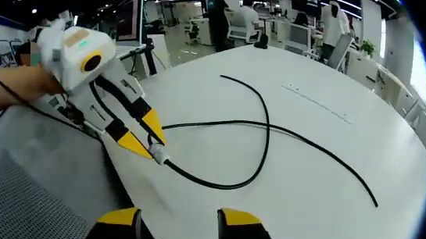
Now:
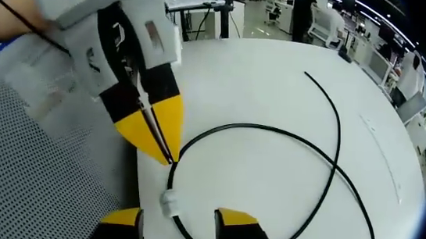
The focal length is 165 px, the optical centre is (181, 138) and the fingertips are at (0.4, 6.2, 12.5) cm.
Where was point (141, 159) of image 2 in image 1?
[124, 173]
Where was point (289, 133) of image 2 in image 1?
[224, 121]
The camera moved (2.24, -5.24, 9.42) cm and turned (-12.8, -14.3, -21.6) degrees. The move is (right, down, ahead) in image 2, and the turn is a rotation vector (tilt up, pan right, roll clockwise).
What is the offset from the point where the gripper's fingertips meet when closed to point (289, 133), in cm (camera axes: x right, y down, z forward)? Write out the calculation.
Same point in image 1: (224, 121)
Lens distortion: significant, but it mostly cancels in the depth
Corrected for the turn = (224, 121) rotated by (12.8, 14.3, 21.6) degrees = (286, 108)
Disparity in y = 108 - 133 = -25 px
Pixels from centre = 108 - 138 = -30 px
Depth = (focal length * move down - pixels from centre * move ahead) / disparity = (165 * (-5.24) - (-30) * 9.42) / (-25) = (-864.6 - (-282.6)) / (-25) = -582 / (-25) = 23.3 cm
Right of the camera ≈ 18.0 cm
Down from the camera ≈ -0.7 cm
Offset = (right, down, depth) - fingertips = (18.0, -0.7, 23.3) - (0.4, 6.2, 12.5) = (17.6, -6.9, 10.8) cm
If I closed now, would that point be between the fingertips? no
